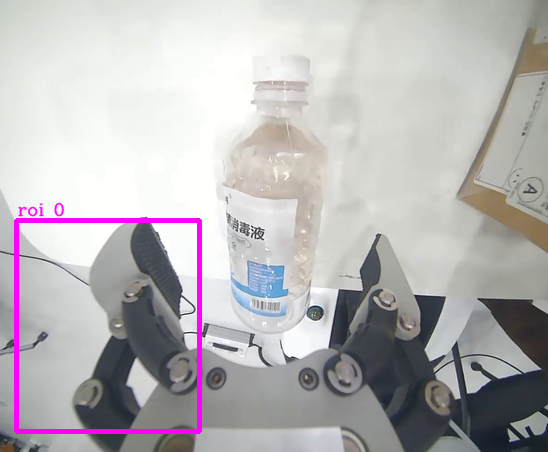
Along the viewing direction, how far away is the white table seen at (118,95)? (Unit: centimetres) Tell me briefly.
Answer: The depth is 14.6 centimetres.
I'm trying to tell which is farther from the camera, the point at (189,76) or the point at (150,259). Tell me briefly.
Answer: The point at (189,76), it's more distant.
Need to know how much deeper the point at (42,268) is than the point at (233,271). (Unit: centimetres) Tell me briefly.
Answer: 85.7 centimetres behind.
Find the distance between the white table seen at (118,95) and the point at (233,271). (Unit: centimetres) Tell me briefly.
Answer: My estimate is 15.1 centimetres.
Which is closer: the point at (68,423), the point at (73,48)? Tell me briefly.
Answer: The point at (73,48) sits closer.
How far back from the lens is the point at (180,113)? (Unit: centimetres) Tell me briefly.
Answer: Roughly 15.1 centimetres.
